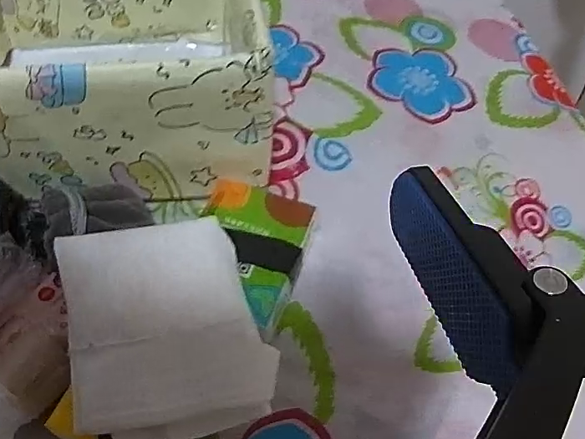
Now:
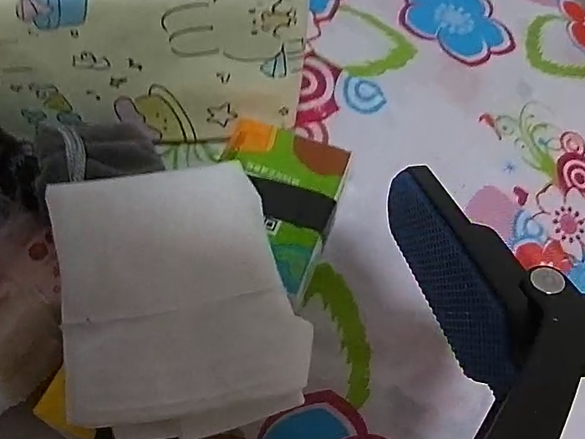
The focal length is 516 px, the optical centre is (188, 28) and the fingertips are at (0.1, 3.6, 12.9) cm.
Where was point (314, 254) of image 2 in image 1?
[283, 293]
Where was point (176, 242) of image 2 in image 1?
[162, 281]
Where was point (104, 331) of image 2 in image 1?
[103, 354]
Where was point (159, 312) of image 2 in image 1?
[148, 337]
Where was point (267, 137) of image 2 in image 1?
[243, 195]
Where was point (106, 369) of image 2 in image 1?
[106, 385]
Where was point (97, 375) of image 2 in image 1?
[98, 390]
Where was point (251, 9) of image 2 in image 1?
[223, 90]
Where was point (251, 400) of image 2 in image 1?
[225, 409]
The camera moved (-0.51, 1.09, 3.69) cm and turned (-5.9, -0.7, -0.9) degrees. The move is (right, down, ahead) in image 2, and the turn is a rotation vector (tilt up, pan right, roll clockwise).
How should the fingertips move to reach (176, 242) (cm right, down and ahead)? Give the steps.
Match in image 1: (162, 281)
Lens distortion: too large to triangulate
Depth ~ 15.2 cm
Right of the camera ~ -0.4 cm
Down from the camera ~ 6.7 cm
From the fingertips = (right, down, depth) - fingertips = (-0.4, 6.7, 15.2) - (0.1, 3.6, 12.9) = (-0.5, 3.1, 2.3) cm
Would the fingertips close on that exact spot? no
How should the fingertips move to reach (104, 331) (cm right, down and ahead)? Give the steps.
Match in image 1: (103, 354)
Lens distortion: too large to triangulate
Depth ~ 13.2 cm
Right of the camera ~ -2.5 cm
Down from the camera ~ 9.0 cm
From the fingertips = (right, down, depth) - fingertips = (-2.5, 9.0, 13.2) - (0.1, 3.6, 12.9) = (-2.6, 5.4, 0.3) cm
Would the fingertips close on that exact spot? no
